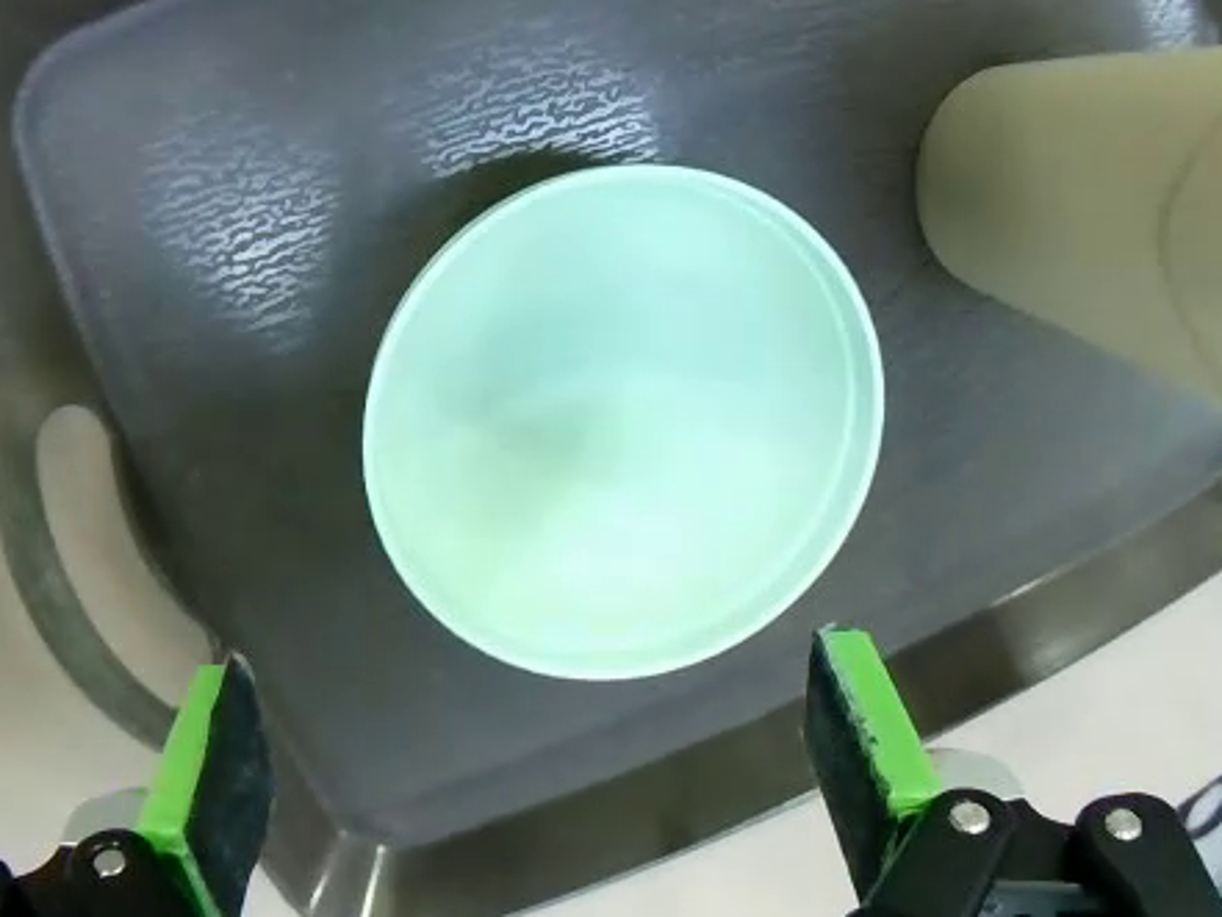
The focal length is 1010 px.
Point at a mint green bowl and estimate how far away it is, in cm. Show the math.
Pixel: (622, 430)
Edges: (364, 422), (879, 422)
Span in the image = 879 - 364 = 515 px
Real span: about 11.2 cm
Depth = focal length * real span / span in the image = 1010 * 11.2 / 515 = 22.0 cm
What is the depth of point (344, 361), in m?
0.24
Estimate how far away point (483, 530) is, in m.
0.21
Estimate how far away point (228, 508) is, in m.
0.24
